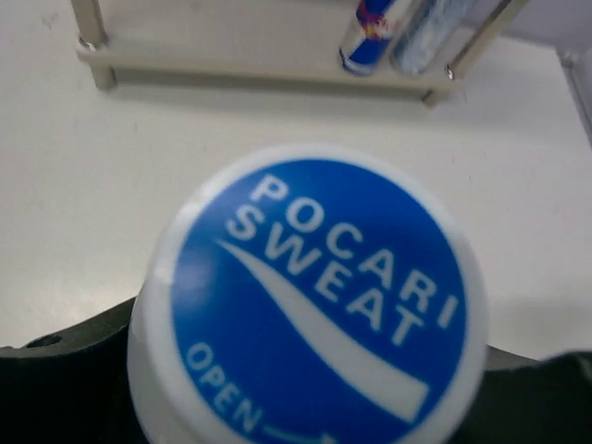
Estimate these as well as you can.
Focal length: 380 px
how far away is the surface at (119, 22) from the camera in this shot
About 0.428 m.
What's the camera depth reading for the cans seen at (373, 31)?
About 0.430 m.
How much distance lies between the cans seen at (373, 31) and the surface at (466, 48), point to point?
About 0.164 m.
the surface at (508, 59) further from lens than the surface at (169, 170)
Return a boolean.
True
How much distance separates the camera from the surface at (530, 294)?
About 0.507 m.
